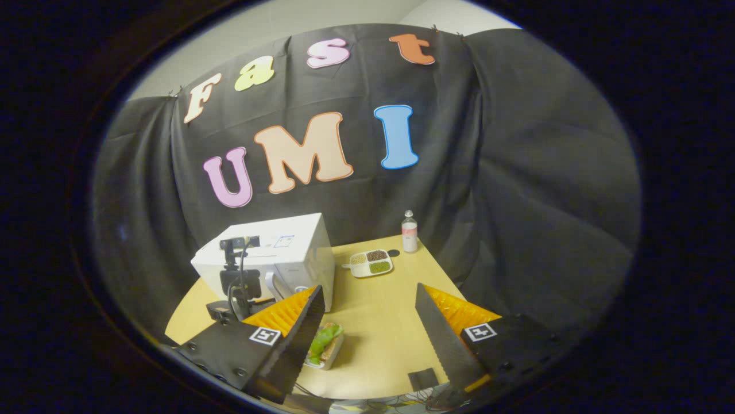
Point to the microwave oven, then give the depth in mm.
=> (270, 259), 389 mm
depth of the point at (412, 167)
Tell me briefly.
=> Looks like 736 mm.
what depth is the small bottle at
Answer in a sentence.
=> The camera is 689 mm from the small bottle.
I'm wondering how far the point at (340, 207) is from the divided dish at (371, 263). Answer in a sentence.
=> I get 293 mm.
